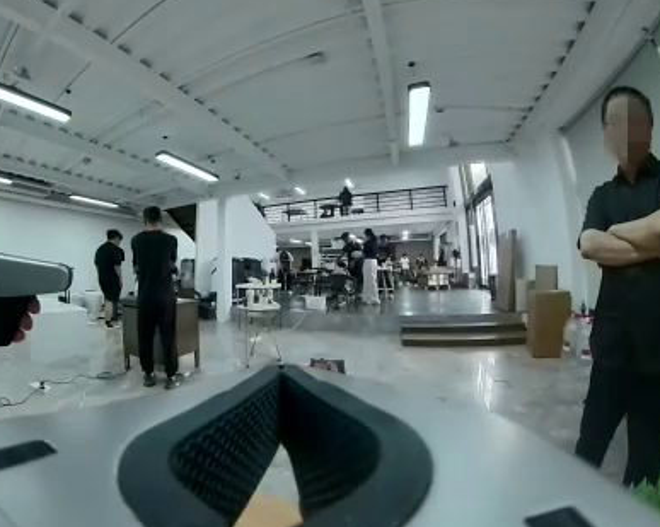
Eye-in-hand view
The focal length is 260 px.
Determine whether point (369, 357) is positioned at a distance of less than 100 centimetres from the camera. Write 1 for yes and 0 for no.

0

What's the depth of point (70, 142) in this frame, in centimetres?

210.9 centimetres

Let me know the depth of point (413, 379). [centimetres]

242.3 centimetres

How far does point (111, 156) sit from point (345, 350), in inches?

171.9 inches

